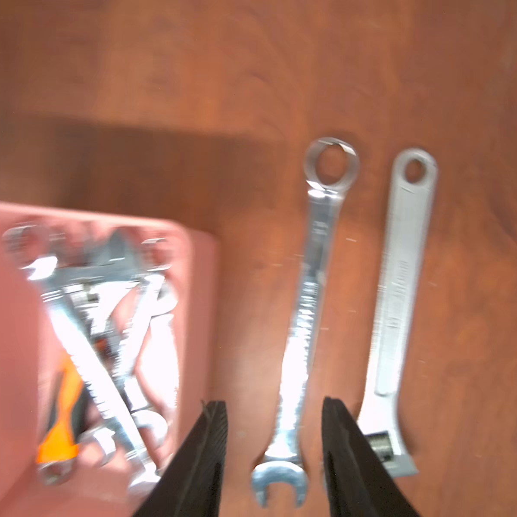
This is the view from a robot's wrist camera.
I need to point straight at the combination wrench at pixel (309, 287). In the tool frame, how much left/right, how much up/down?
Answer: 1.8 cm to the right and 2.3 cm down
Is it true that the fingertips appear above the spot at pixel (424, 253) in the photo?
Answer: no
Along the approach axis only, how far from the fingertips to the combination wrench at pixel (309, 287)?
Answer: 11.4 cm
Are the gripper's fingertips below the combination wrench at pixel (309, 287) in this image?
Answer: yes
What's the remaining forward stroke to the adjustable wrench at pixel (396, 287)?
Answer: 10.6 cm
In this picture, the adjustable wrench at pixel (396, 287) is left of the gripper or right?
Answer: right
